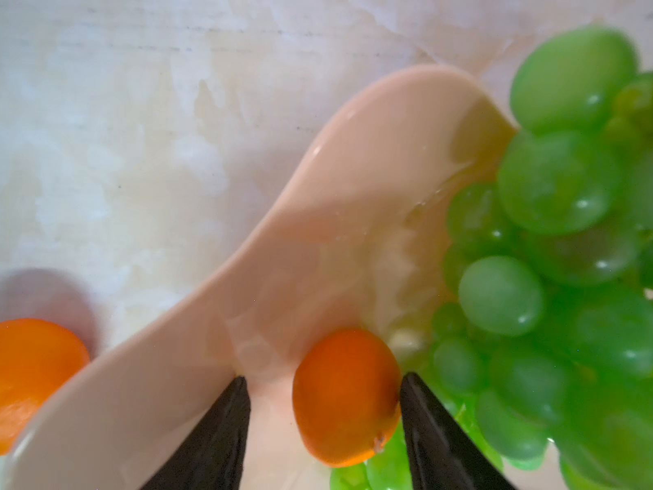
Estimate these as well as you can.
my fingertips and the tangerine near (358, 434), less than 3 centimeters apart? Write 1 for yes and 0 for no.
1
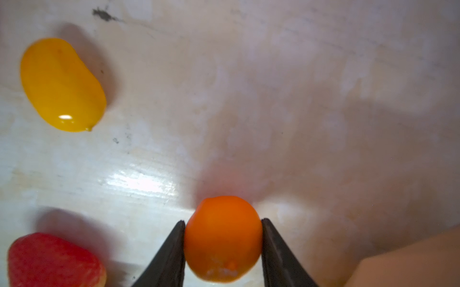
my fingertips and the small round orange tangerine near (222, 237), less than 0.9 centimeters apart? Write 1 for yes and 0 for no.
0
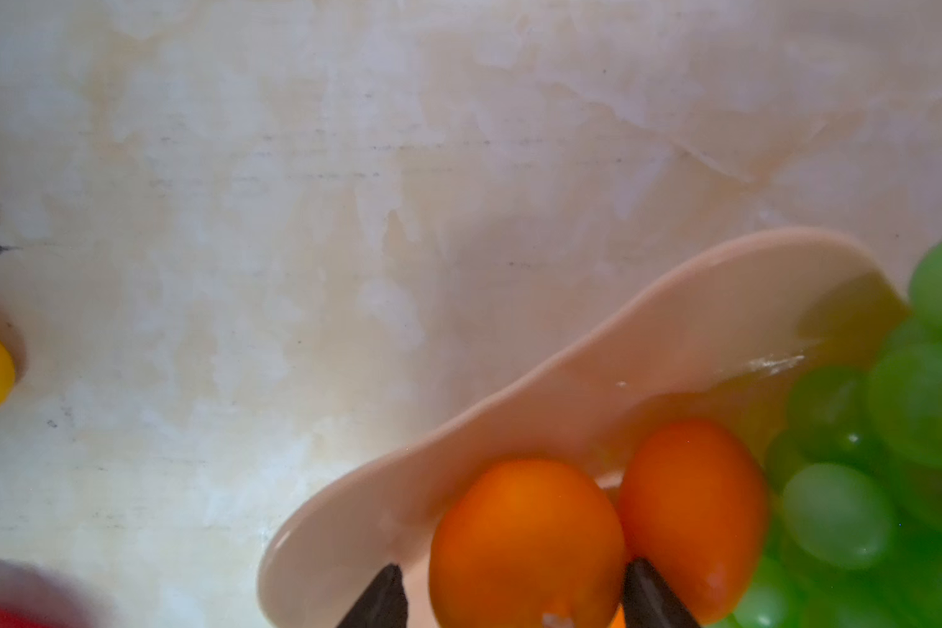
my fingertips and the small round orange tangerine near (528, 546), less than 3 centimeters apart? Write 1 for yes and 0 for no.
1
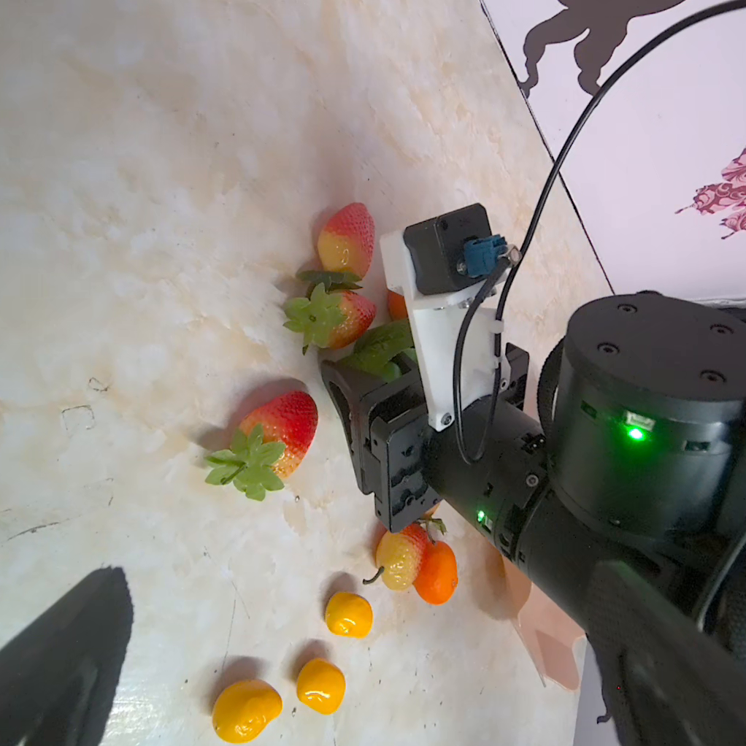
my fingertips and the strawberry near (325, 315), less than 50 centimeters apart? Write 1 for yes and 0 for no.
1
